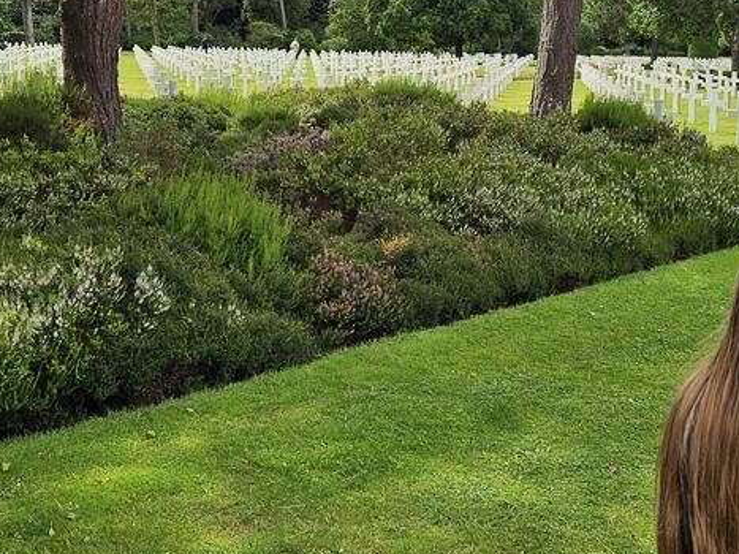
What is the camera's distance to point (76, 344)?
578cm

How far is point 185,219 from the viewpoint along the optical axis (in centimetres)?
765

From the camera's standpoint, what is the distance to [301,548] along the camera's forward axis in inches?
172

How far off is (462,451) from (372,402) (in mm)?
832

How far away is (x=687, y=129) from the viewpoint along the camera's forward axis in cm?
1444

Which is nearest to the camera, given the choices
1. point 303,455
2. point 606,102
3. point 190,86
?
point 303,455

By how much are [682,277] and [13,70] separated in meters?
19.1

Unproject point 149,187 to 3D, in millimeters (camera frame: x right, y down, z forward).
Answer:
(-1727, -730, 8180)

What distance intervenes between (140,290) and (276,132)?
7.58m

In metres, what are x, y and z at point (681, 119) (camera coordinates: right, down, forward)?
(7.62, -3.85, 23.92)

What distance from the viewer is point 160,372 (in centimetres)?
626

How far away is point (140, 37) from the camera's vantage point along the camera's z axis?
234 ft

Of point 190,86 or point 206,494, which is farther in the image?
point 190,86

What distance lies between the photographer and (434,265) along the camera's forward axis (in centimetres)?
828

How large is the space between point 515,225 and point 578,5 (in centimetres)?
710

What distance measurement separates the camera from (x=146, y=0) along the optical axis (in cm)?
6630

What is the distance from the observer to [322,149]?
36.6ft

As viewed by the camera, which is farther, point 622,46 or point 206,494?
point 622,46

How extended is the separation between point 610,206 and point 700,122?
587 inches

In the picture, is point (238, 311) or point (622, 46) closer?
point (238, 311)

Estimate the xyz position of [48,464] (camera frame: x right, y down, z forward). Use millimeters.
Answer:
(-1542, 888, 5196)

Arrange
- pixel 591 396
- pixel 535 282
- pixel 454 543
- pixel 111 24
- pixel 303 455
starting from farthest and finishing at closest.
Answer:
pixel 111 24
pixel 535 282
pixel 591 396
pixel 303 455
pixel 454 543

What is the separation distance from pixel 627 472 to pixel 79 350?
3030 millimetres
